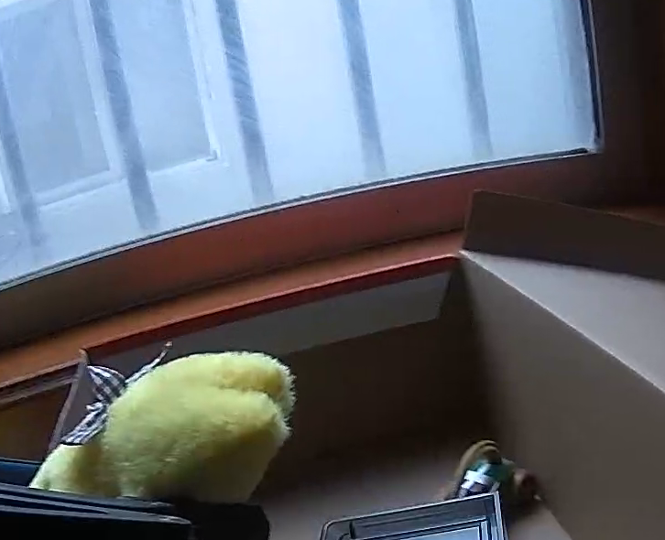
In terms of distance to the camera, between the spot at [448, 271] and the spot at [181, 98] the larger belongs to the spot at [181, 98].
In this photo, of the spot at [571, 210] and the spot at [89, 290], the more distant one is the spot at [89, 290].
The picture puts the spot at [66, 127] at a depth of 64 cm.
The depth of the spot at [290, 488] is 41 cm.
